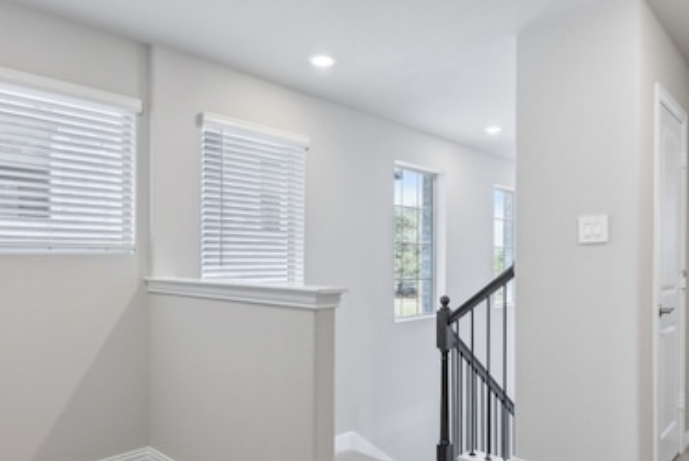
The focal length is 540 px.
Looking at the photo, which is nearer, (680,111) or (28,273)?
(28,273)

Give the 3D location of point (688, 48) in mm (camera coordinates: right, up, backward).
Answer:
(1922, 1004, -3232)

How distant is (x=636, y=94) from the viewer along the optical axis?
254 centimetres

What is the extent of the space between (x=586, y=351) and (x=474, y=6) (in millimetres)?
1708

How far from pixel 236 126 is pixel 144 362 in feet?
4.99

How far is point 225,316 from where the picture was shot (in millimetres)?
2422

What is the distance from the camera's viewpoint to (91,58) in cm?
281

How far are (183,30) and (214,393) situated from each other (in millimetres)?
1859

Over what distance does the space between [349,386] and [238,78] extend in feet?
7.63

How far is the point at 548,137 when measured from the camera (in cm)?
279

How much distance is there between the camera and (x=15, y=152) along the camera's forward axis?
8.23ft

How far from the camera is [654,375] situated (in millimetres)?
2646

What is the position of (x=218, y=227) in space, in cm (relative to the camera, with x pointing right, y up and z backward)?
(-78, 1, -329)

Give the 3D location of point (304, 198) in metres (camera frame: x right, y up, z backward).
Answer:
(-0.29, 0.22, -3.84)

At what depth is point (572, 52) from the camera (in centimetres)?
275

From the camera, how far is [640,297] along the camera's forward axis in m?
2.50

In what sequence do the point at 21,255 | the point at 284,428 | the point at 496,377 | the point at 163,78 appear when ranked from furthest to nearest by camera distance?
the point at 496,377 > the point at 163,78 > the point at 21,255 > the point at 284,428

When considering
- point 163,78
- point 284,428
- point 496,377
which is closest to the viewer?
point 284,428

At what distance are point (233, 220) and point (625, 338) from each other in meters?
2.24

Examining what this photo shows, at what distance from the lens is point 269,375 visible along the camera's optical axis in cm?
218

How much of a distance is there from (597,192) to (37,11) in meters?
2.81

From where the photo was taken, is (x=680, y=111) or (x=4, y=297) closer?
(x=4, y=297)

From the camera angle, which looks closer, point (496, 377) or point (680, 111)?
point (680, 111)
